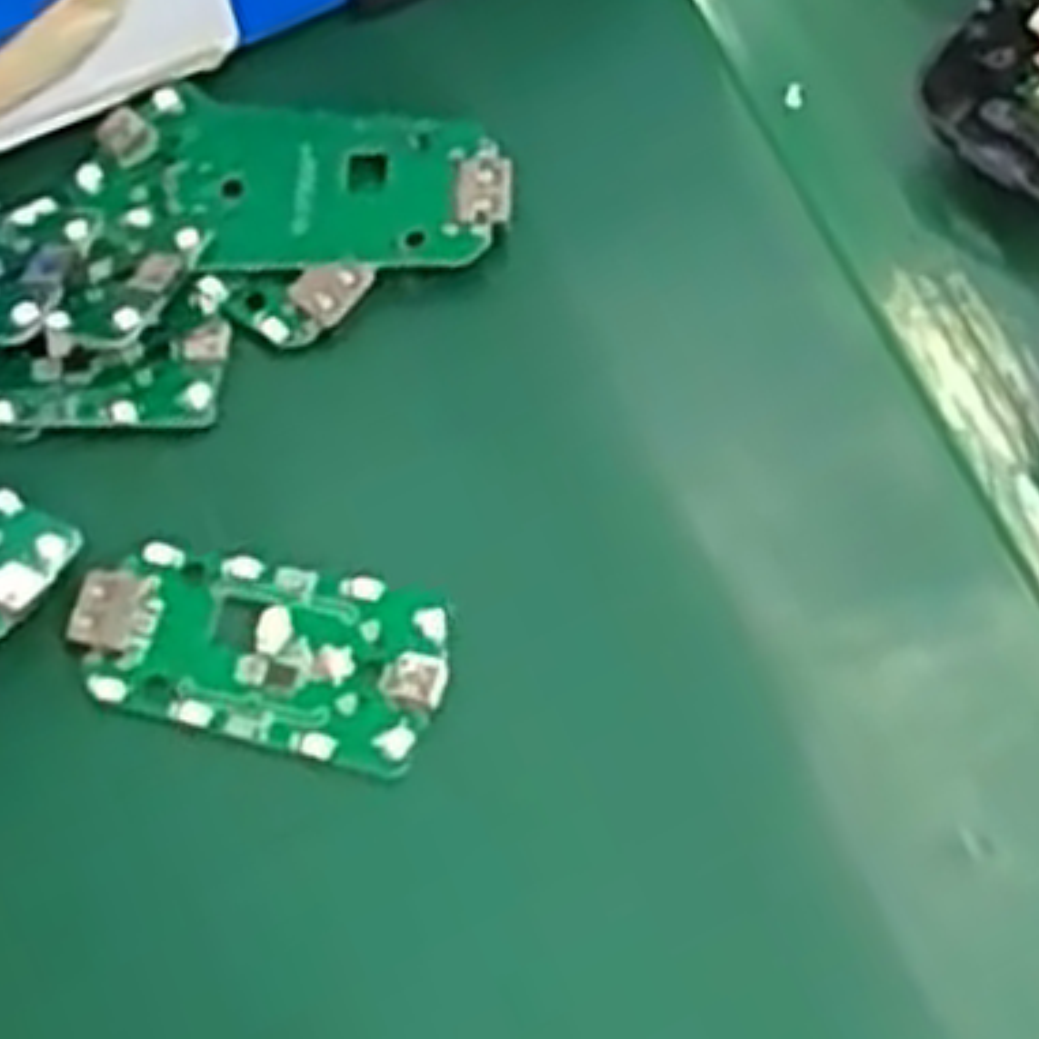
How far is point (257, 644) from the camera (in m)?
0.344
